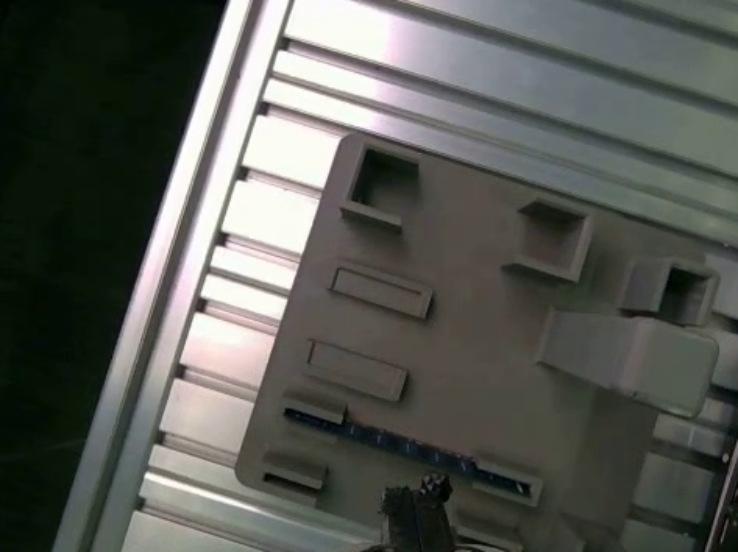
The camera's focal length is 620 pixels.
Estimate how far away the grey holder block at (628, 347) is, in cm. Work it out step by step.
True size: about 2.6 cm
Opposite edges: (616, 390), (637, 318)
Apparent size = sqrt((637 - 616)^2 + (390 - 318)^2) = 75 px
Distance from the camera = focal length * true size / apparent size = 620 * 2.6 / 75 = 21.5 cm
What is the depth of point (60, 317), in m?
1.159
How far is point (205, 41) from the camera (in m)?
1.165
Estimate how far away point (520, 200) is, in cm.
34.7
